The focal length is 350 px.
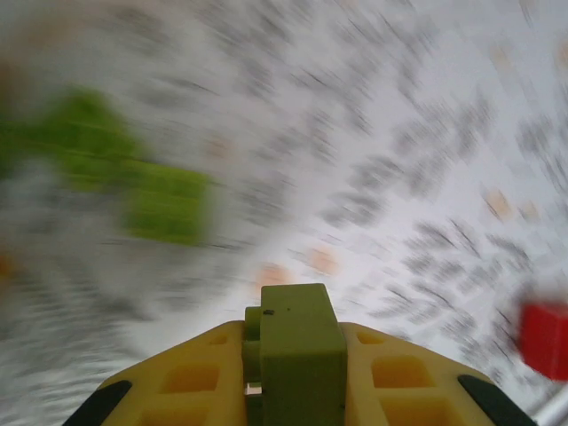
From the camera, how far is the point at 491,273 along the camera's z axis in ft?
0.60

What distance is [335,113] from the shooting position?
17.0 centimetres

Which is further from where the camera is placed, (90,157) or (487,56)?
(487,56)

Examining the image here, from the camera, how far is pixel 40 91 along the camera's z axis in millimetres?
155

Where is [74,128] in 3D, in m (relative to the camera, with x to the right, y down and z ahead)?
(-0.086, -0.035, 0.139)

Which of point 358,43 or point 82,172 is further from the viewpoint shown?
point 358,43

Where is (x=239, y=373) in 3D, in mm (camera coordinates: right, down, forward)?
(-9, 31, 67)

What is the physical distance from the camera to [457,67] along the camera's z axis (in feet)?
0.58

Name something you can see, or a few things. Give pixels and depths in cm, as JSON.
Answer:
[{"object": "light green lego", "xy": [301, 356], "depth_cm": 7.0}, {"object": "loose red lego", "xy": [542, 340], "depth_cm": 17.2}]

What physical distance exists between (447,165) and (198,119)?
0.13 m

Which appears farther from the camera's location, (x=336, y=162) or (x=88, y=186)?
(x=336, y=162)

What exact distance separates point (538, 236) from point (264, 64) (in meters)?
0.17

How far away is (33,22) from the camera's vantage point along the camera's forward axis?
15.3 cm

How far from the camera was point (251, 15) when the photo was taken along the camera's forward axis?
16.4 centimetres

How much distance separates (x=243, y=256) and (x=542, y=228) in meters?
0.16

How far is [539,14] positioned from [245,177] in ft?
0.57

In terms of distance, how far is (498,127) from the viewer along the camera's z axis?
0.18 meters

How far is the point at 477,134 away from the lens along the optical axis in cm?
17.9
